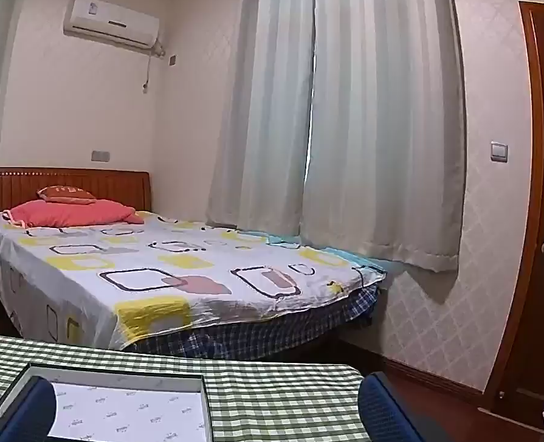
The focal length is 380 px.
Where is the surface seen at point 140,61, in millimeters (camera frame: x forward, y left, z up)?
(3049, 1129, 1504)

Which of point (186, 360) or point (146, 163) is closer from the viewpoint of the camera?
point (186, 360)

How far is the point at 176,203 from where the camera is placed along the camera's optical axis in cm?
299.8

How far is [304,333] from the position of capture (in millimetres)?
1398

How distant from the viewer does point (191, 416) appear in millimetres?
528

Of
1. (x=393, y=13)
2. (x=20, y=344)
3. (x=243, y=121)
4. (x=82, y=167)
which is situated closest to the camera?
(x=20, y=344)

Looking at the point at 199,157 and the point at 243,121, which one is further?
the point at 199,157

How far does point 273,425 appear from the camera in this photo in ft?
1.77

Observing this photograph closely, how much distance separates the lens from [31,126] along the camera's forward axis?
2347mm

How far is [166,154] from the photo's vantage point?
309.7cm

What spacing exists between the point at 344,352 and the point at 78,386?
1643 millimetres

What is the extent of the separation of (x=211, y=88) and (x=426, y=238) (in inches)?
77.45

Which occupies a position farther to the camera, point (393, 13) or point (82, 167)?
point (82, 167)

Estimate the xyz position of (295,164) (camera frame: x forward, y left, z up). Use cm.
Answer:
(217.6, -14.0, 33.1)

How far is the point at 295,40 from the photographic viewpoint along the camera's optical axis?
216.2 centimetres

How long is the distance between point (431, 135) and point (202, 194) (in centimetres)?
175.8

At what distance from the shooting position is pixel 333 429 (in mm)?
545

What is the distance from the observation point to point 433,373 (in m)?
1.69

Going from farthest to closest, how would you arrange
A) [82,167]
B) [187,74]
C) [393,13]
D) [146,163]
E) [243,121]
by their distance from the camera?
1. [146,163]
2. [187,74]
3. [82,167]
4. [243,121]
5. [393,13]

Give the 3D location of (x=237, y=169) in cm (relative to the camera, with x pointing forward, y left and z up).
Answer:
(248.2, 22.1, 34.7)

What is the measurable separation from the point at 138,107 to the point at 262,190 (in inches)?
63.29

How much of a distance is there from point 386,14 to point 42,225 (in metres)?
2.38

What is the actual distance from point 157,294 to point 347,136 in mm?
1401
